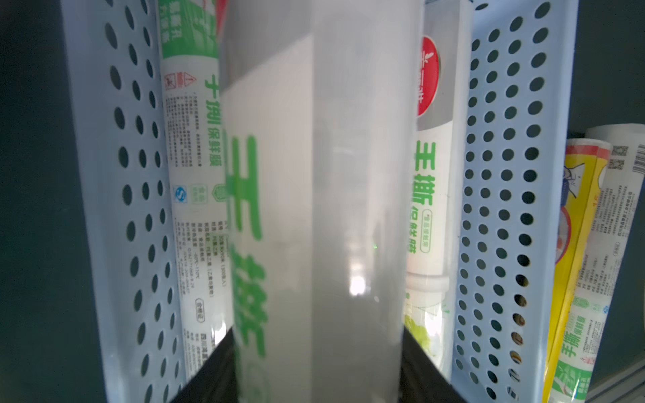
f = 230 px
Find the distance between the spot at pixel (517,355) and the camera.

Approx. 17.7 cm

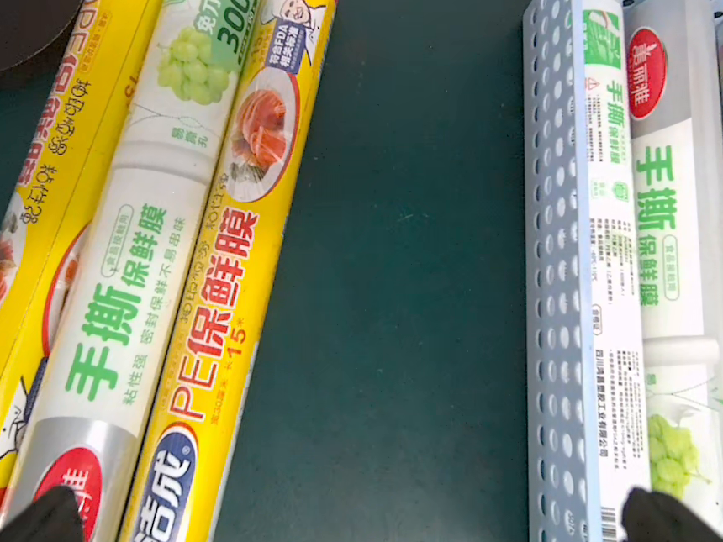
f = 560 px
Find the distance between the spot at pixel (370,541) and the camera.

Approx. 30.0 cm

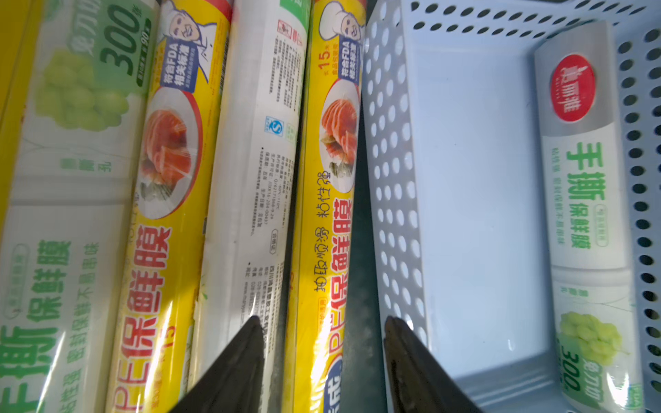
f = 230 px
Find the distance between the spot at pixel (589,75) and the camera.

Approx. 18.4 cm

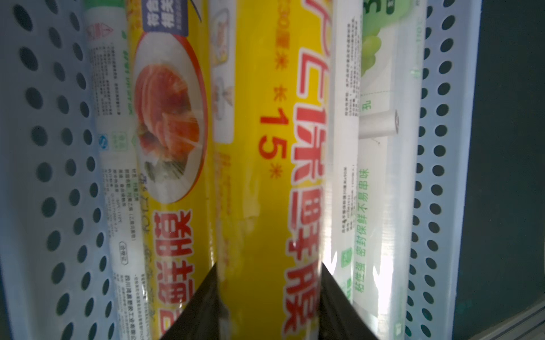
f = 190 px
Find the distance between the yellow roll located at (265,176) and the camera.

Approx. 6.1 cm

